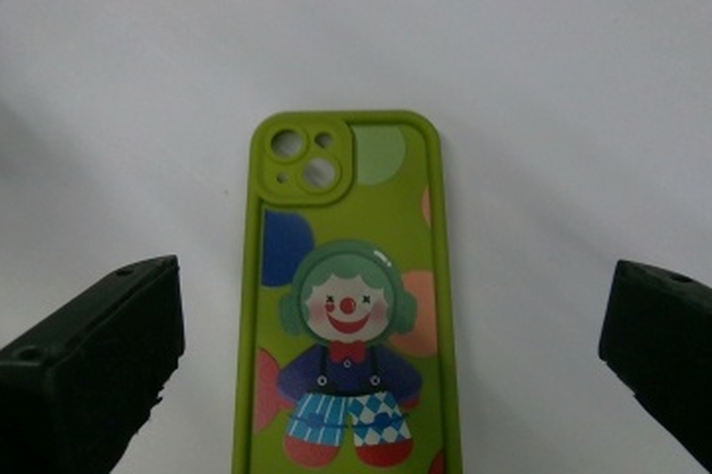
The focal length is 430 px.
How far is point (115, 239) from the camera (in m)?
0.175
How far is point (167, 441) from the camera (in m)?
0.154
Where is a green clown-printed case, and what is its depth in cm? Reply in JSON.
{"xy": [349, 401], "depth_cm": 14.5}
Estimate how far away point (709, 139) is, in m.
0.176
